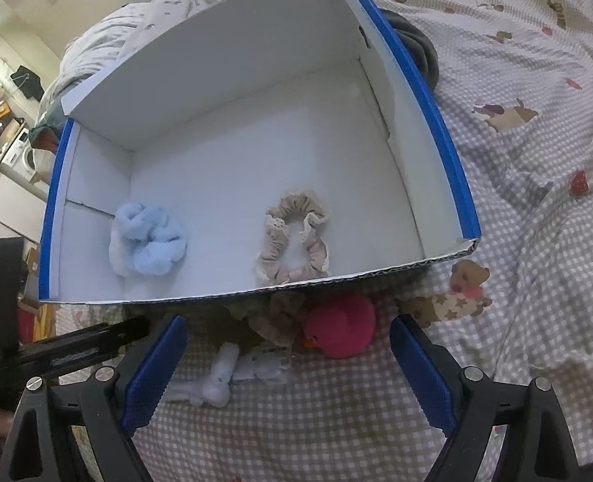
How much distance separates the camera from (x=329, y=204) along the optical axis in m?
0.224

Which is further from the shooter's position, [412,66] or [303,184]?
[303,184]

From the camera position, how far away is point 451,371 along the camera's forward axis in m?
0.070

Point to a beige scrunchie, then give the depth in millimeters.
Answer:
(296,241), 224 millimeters

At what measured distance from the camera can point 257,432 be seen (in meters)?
0.157

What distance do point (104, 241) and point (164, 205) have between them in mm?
91

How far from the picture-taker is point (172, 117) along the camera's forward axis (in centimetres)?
29.0

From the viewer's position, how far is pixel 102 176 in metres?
0.280

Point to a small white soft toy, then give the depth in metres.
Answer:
[220, 376], 0.179 metres

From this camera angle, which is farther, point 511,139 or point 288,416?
point 511,139

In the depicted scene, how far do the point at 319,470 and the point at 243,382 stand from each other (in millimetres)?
89

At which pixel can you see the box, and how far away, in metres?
[409, 79], 0.102 metres

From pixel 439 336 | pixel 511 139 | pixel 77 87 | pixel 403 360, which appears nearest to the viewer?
pixel 403 360

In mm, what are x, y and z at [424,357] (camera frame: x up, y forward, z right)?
(-39, 79, 43)

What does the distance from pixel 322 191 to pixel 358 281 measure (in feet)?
0.267

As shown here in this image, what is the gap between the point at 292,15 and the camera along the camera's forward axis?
0.184m

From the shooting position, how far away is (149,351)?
0.260ft

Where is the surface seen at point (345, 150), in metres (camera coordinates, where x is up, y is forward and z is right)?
(0.079, 0.228, 0.043)

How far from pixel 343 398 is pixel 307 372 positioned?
0.033 meters

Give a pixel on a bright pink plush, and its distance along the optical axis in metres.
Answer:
(343, 324), 0.168 metres

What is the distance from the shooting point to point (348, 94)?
0.237 meters
